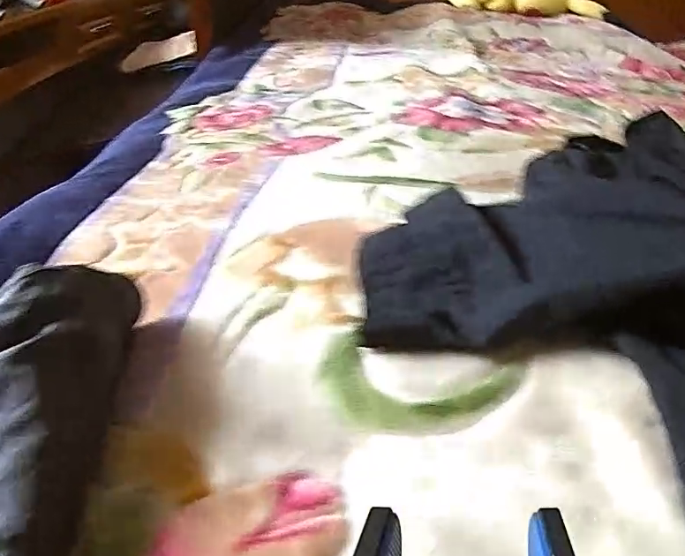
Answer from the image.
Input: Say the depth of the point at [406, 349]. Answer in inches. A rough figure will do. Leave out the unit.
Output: 11
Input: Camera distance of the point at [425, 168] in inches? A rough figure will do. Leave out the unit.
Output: 20
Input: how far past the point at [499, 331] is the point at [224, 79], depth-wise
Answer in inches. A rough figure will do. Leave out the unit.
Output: 25
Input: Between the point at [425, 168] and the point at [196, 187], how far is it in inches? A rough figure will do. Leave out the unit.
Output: 8
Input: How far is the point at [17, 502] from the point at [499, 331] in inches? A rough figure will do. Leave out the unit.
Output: 9
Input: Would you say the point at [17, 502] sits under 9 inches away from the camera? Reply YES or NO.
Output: YES
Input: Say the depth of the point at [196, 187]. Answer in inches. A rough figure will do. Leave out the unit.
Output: 20
